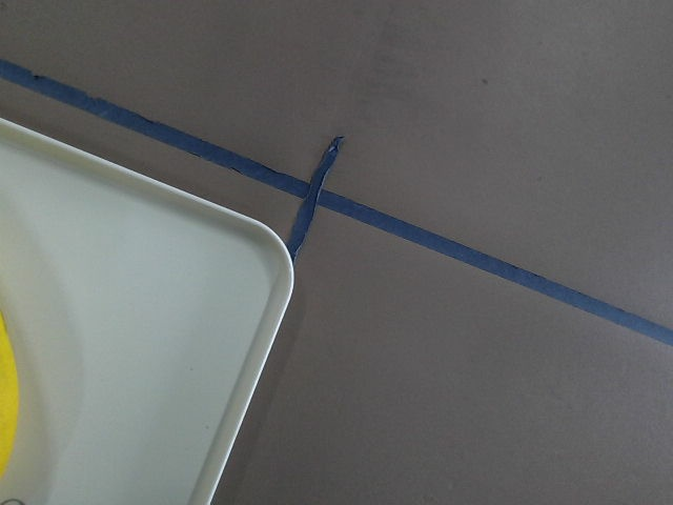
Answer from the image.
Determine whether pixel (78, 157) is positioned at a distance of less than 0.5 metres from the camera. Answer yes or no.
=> Yes
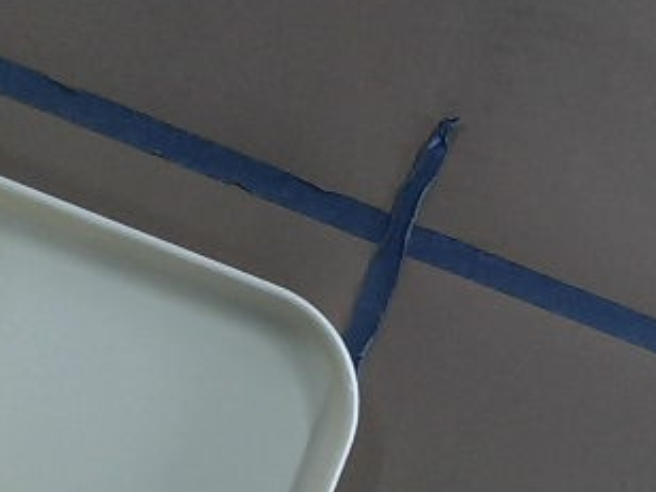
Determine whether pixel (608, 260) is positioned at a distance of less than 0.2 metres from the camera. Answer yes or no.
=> No
